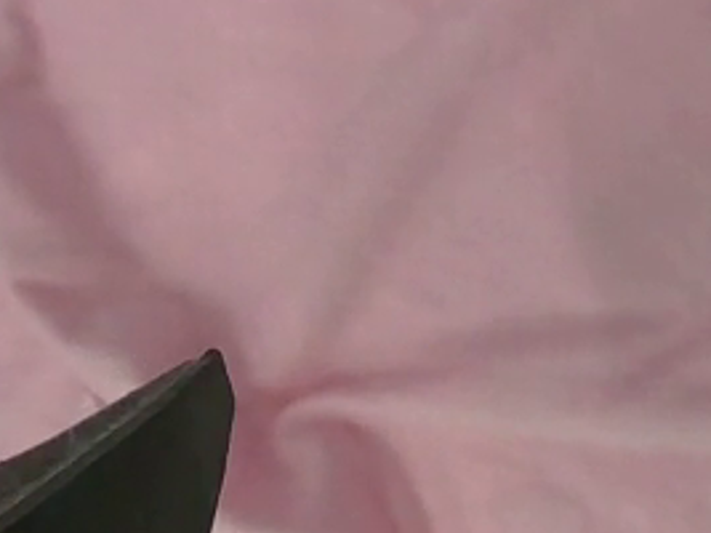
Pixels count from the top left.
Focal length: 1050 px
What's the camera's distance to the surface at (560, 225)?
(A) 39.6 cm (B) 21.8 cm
(B)
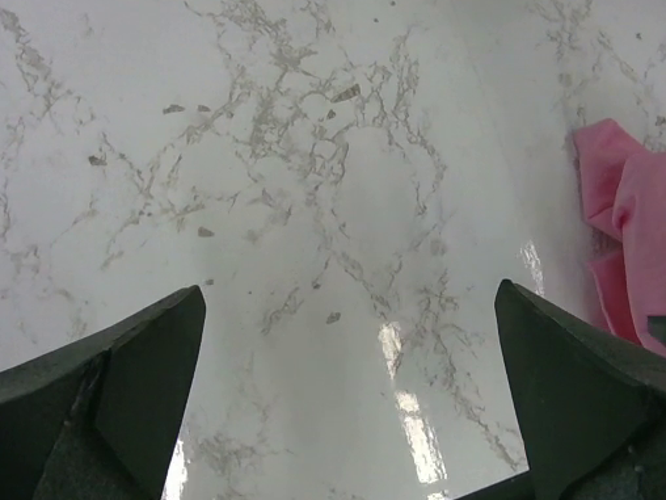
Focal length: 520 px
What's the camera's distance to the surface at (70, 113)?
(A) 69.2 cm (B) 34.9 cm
(B)
